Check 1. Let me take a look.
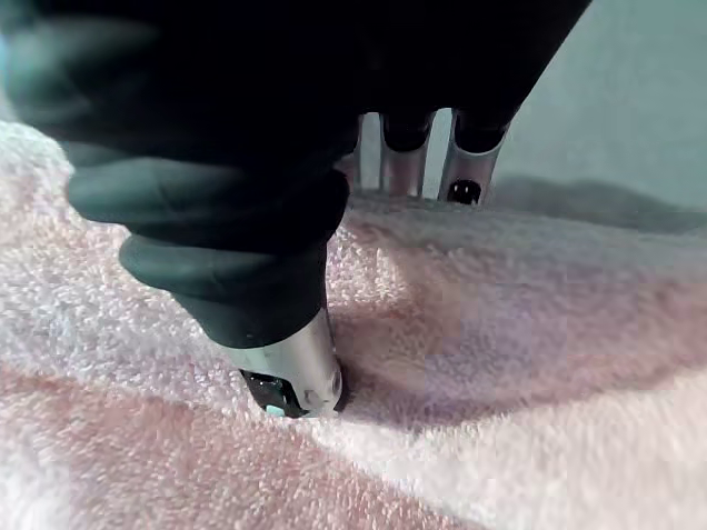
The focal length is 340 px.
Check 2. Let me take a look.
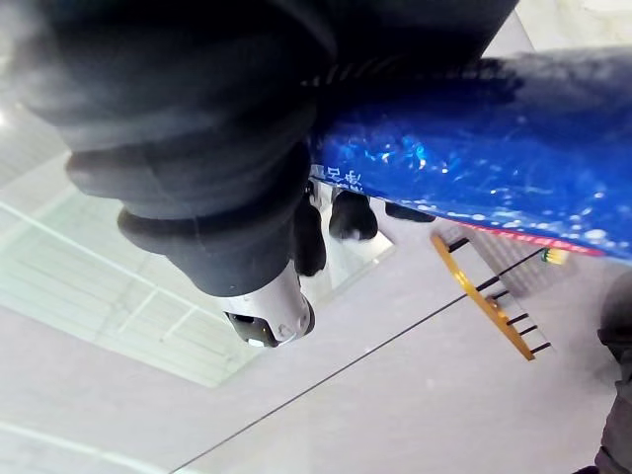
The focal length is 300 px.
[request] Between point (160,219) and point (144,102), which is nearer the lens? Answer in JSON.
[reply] {"answer": "point (144,102)"}
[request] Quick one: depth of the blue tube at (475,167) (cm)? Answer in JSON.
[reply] {"answer_cm": 6.5}
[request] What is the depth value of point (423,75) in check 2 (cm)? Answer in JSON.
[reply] {"answer_cm": 6.6}
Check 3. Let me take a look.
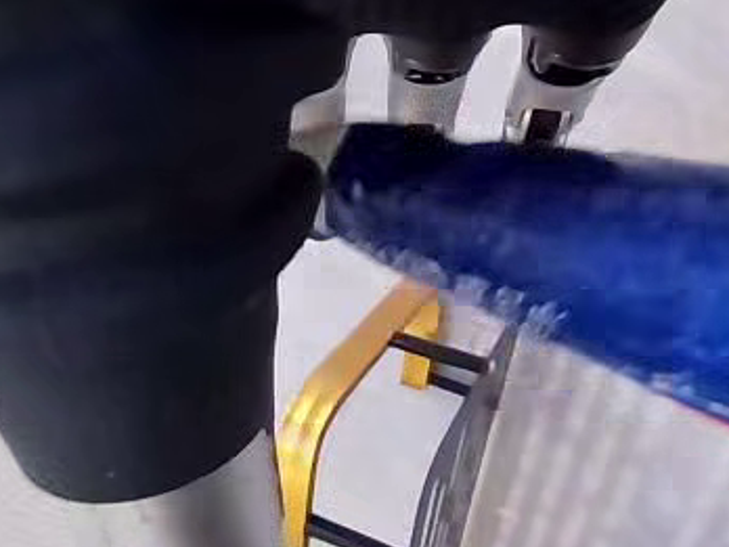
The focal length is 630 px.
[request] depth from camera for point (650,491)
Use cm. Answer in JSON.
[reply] {"answer_cm": 29.5}
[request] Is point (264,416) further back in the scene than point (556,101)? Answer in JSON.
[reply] {"answer": false}
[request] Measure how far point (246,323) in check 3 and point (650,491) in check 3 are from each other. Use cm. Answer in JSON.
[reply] {"answer_cm": 29.1}
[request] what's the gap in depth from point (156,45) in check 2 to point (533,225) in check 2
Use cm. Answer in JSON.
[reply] {"answer_cm": 2.7}
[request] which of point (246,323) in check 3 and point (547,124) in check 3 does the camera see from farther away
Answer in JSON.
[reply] {"answer": "point (547,124) in check 3"}
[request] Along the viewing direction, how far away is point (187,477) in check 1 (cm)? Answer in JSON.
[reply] {"answer_cm": 11.0}
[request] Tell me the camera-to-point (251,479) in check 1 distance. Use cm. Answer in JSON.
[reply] {"answer_cm": 11.2}
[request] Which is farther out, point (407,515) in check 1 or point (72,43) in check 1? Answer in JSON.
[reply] {"answer": "point (407,515) in check 1"}
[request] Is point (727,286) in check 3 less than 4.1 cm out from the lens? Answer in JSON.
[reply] {"answer": false}
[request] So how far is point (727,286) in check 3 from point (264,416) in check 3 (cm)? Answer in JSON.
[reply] {"answer_cm": 5.4}
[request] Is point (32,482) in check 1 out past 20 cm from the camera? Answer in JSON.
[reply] {"answer": false}
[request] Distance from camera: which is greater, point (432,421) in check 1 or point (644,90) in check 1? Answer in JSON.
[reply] {"answer": "point (644,90) in check 1"}
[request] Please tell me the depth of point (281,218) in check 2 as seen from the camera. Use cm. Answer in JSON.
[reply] {"answer_cm": 7.2}
